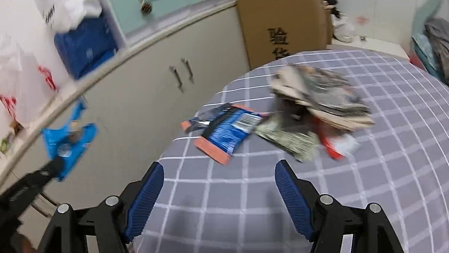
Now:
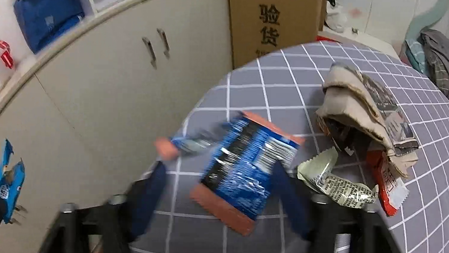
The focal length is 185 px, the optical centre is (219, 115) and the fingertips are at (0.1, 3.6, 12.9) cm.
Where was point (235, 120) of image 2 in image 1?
[224, 107]
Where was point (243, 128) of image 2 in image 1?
[228, 110]
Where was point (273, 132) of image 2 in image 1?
[246, 110]
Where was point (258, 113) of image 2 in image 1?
[240, 103]
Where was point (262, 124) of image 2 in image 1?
[240, 107]
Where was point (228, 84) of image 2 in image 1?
[225, 90]
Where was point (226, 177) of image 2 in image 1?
[214, 131]
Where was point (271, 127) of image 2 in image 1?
[247, 108]
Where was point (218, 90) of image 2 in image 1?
[218, 94]
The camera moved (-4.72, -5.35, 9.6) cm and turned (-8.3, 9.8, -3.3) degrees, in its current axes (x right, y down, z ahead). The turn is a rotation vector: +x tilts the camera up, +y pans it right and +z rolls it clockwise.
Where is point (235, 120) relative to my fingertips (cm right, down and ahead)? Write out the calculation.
In image 1: (224, 107)
Lens distortion: small
Without the rotation = (224, 107) rotated by (8.3, -9.8, 3.3) degrees = (193, 79)
Parallax in x = 193 - 235 = -42 px
Pixels from centre = 193 - 219 = -26 px
Depth = (focal length · move right - pixels from centre · move ahead) / parallax = (185 · (-4.72) - (-26) · 9.6) / (-42) = (-873.2 - (-249.6)) / (-42) = -623.6 / (-42) = 14.8 cm
Right of the camera = (x - centre x) · depth / focal length = (235 - 219) · 14.8 / 185 = 1.3 cm
Down from the camera = (y - centre y) · depth / focal length = (120 - 115) · 14.8 / 185 = 0.4 cm
From the fingertips = (right, down, depth) - fingertips = (1.3, 0.4, 14.8) - (0.1, 3.6, 12.9) = (1.2, -3.2, 1.9) cm
Between the fingers? no
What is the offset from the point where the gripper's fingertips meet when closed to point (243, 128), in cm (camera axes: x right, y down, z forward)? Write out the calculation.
In image 1: (228, 110)
Lens distortion: small
Without the rotation = (228, 110) rotated by (8.3, -9.8, 3.3) degrees = (197, 82)
Parallax in x = 197 - 243 = -46 px
Pixels from centre = 197 - 219 = -22 px
Depth = (focal length · move right - pixels from centre · move ahead) / parallax = (185 · (-4.72) - (-22) · 9.6) / (-46) = (-873.2 - (-211.2)) / (-46) = -662 / (-46) = 14.4 cm
Right of the camera = (x - centre x) · depth / focal length = (243 - 219) · 14.4 / 185 = 1.9 cm
Down from the camera = (y - centre y) · depth / focal length = (128 - 115) · 14.4 / 185 = 1.0 cm
From the fingertips = (right, down, depth) - fingertips = (1.9, 1.0, 14.4) - (0.1, 3.6, 12.9) = (1.8, -2.6, 1.5) cm
Between the fingers? no
